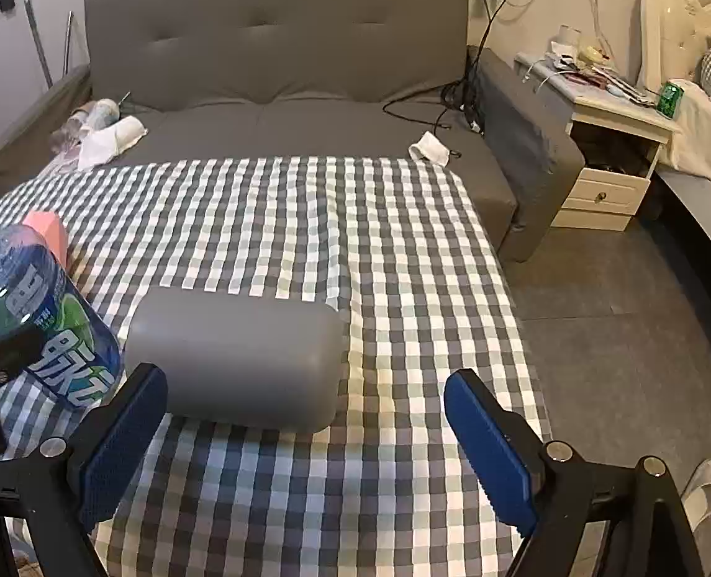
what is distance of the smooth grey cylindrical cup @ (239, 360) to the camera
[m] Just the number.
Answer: 0.162
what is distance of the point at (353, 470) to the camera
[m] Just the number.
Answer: 0.192
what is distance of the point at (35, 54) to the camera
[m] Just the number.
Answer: 0.830
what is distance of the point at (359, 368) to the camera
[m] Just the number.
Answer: 0.233
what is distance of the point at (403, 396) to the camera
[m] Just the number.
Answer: 0.224
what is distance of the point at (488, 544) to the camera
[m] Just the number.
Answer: 0.164
